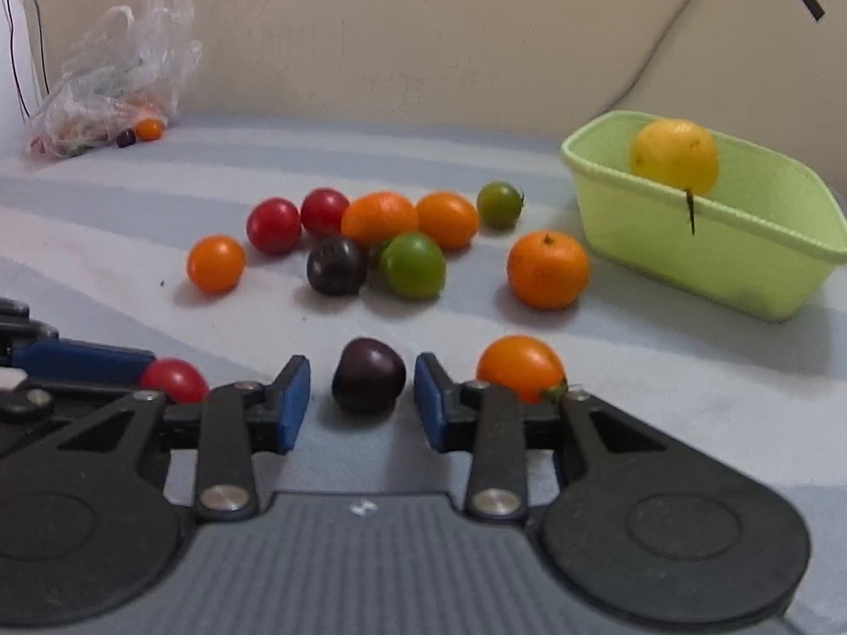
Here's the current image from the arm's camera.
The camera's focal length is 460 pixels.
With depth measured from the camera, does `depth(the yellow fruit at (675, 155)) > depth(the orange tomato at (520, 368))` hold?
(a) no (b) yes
b
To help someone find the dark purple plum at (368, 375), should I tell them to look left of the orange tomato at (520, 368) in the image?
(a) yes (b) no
a
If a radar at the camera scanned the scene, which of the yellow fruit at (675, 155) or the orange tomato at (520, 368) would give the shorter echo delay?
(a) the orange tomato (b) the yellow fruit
a
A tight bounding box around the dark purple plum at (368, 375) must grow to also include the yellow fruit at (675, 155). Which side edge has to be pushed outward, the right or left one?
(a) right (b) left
a
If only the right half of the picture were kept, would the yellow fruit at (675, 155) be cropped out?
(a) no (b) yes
a
